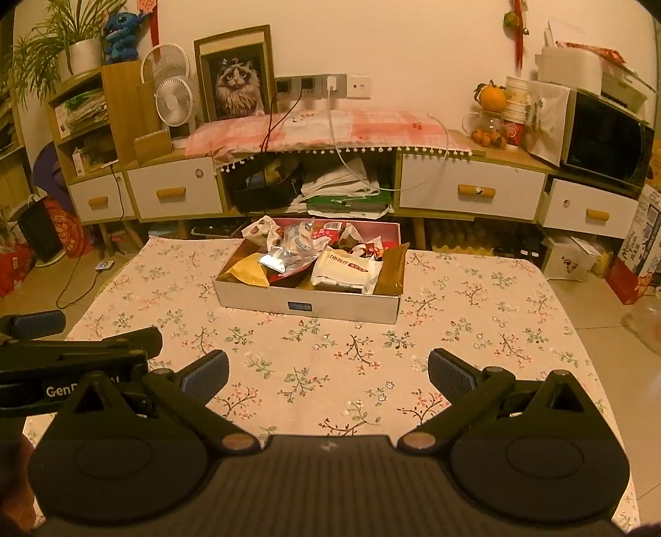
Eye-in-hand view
Input: the depth at the spot at pixel (488, 134) (centimetres)? Format: JSON
Output: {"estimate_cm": 83.4}
Input: I want to know how far the spot at pixel (325, 330) is from the camera. In centimetres, please. Format: JSON
Output: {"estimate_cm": 38.2}
Input: What's the distance from my viewpoint to the spot at pixel (171, 86) (centimetres)? Format: JSON
Output: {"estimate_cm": 77.7}
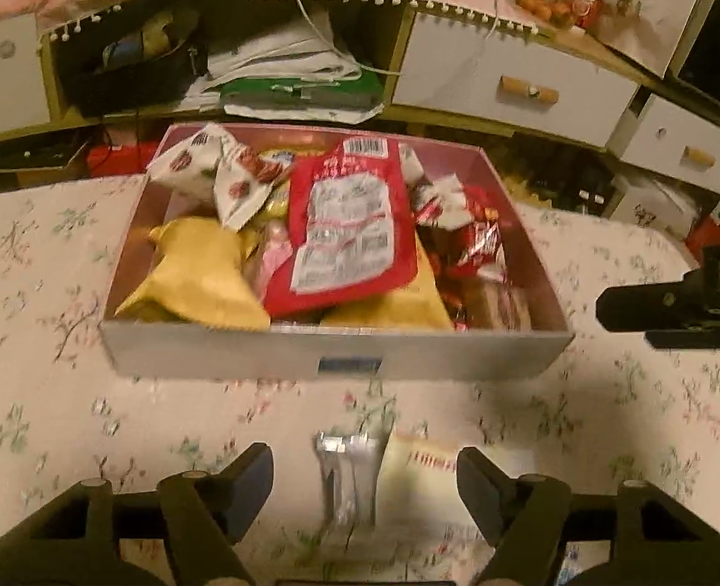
Input: the depth at the spot at pixel (565, 169) (centimetres)? Format: JSON
Output: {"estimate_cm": 92.3}
Input: I want to know how far the spot at pixel (555, 421) is from the camera. In centimetres, please. Format: JSON
Output: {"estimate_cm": 25.4}
Input: What's the distance from my viewpoint to the spot at pixel (514, 553) (centimetres)? Format: JSON
Output: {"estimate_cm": 6.2}
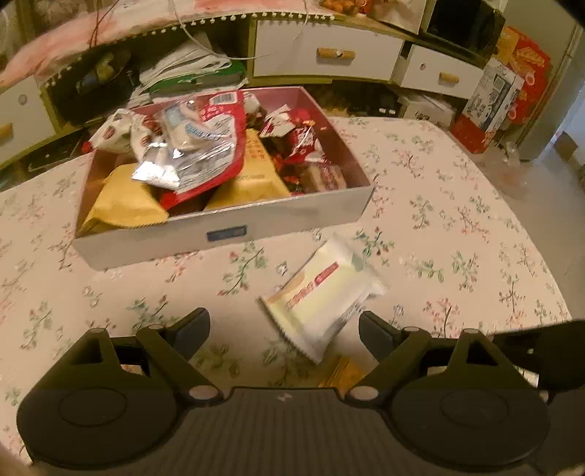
Input: the depth at the spot at pixel (211, 47) (centimetres)? Format: JSON
Output: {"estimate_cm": 59.5}
Input: I want to know how far the spot at pixel (479, 280) is from the camera. In centimetres, please. Format: JSON
Output: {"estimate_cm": 23.2}
Input: What's the distance from my viewpoint to the spot at pixel (88, 316) (centimetres)? Format: JSON
Output: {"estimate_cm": 17.3}
